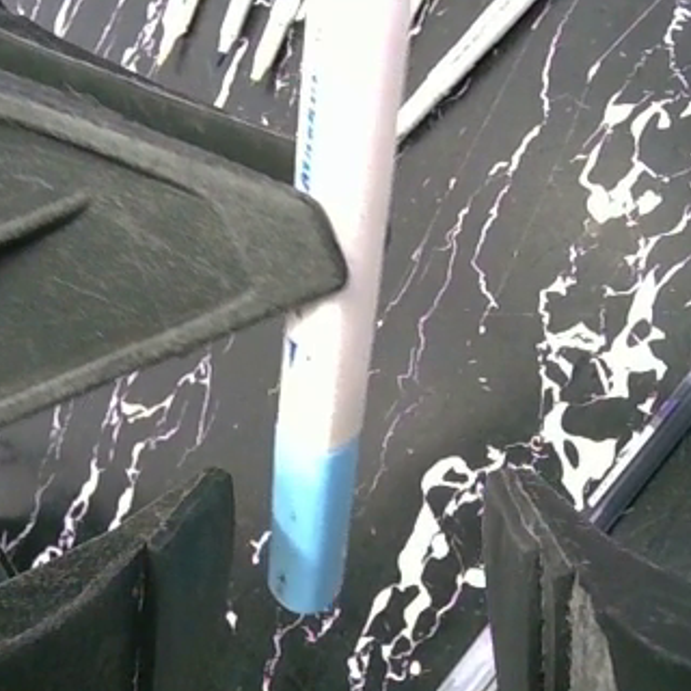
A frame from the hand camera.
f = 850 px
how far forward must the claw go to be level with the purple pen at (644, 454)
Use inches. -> 2.3 in.
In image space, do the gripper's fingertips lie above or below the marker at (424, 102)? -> Below.
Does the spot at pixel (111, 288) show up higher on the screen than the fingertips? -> Yes.
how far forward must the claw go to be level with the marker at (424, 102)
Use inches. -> 8.0 in.
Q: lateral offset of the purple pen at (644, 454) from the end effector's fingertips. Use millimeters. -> Right 79 mm.
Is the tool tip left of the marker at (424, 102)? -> Yes.
